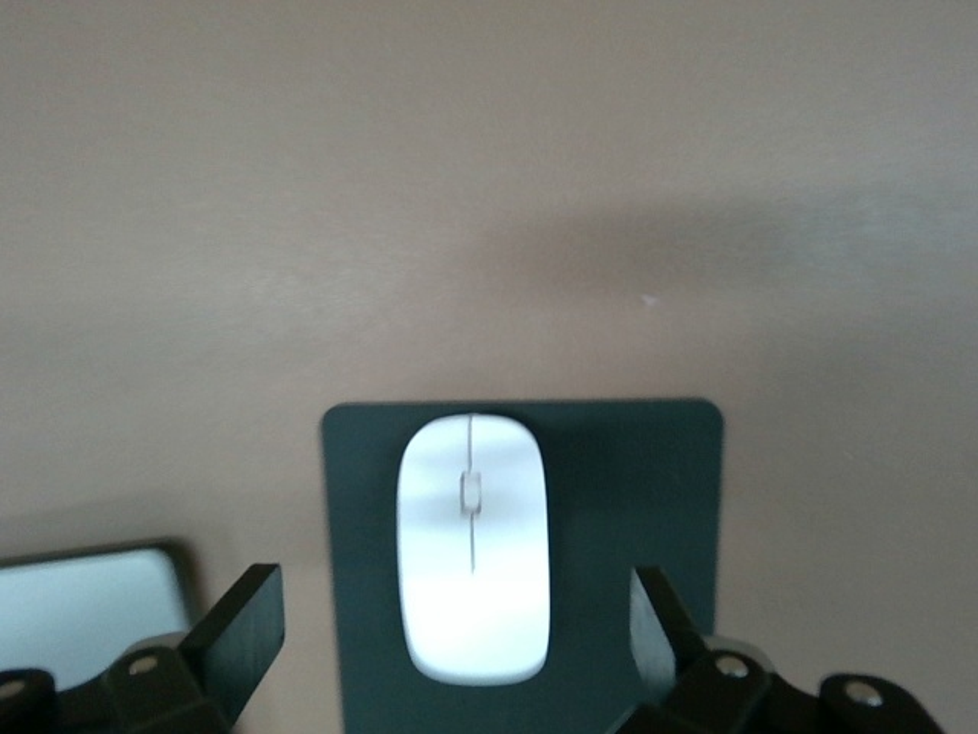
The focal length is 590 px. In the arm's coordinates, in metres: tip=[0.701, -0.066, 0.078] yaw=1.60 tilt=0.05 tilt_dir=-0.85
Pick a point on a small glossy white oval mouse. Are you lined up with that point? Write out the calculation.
Small glossy white oval mouse: pixel (471, 566)
Where the gripper would land: (474, 514)
Error right in the picture: about -0.002 m
Error up in the picture: about -0.022 m
Picture right, in the arm's axes = (cos(yaw), sin(yaw)) = (cos(1.60), sin(1.60)) = (-0.029, 1.000)
Picture up, in the arm's axes = (-sin(yaw), cos(yaw)) = (-1.000, -0.029)
Move = error right * picture right + error up * picture up = -0.002 * (-0.029, 1.000) + (-0.022) * (-1.000, -0.029) = (0.022, -0.001) m
Target = tip + move = (0.701, -0.066) + (0.022, -0.001) = (0.723, -0.067) m
Length of the move = sqrt(0.022^2 + (-0.001)^2) = 0.022 m
Lined up (within 0.02 m)? 0.022 >= 0.02, so no
